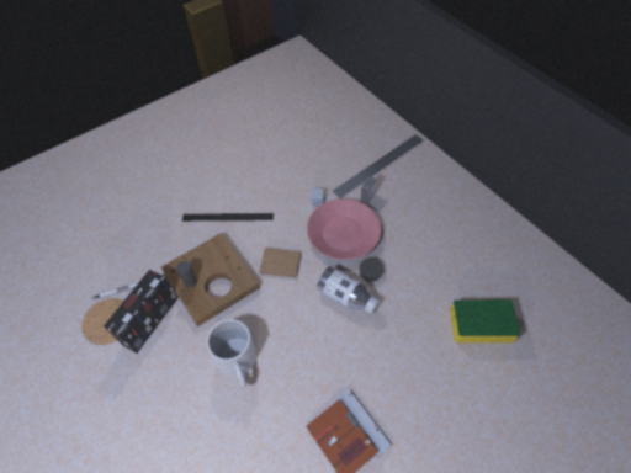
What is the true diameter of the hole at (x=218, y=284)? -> 5.3 cm
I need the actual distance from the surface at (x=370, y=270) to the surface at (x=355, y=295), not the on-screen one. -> 8.6 cm
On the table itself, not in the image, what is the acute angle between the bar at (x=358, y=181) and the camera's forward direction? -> 53 deg
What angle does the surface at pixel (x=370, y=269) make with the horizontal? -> 1 deg
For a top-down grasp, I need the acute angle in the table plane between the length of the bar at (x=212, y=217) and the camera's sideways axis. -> 0 deg
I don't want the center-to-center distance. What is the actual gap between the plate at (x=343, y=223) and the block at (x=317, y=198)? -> 1.2 cm
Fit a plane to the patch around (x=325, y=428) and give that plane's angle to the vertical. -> 80 deg
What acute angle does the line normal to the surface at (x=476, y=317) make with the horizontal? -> 90 deg
